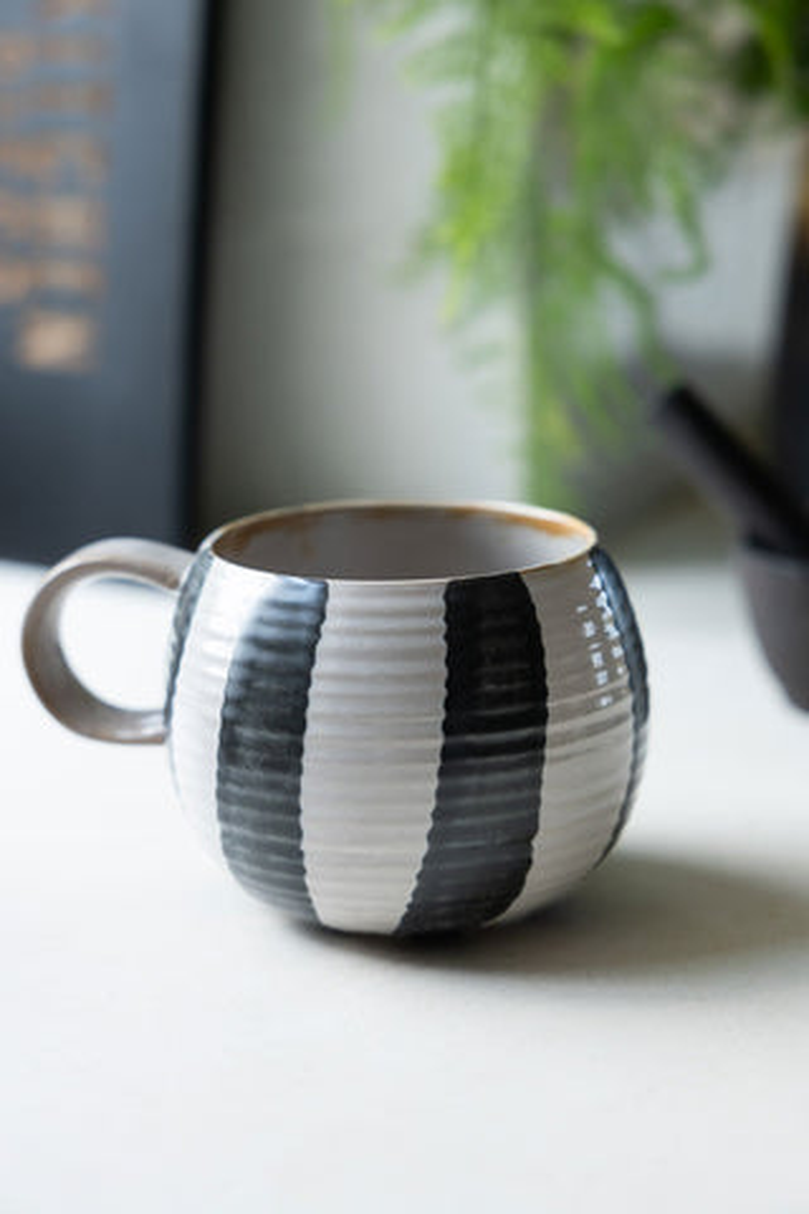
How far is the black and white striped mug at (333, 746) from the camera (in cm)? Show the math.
Endpoints: (23, 668), (647, 668)
True size ≈ 16.8 cm
Size in the image = 647 − 23 = 624 px
Focal length ≈ 1580 px
Distance from the camera = focal length × true size ÷ size in the image = 1580 × 16.8 ÷ 624 = 42.5 cm
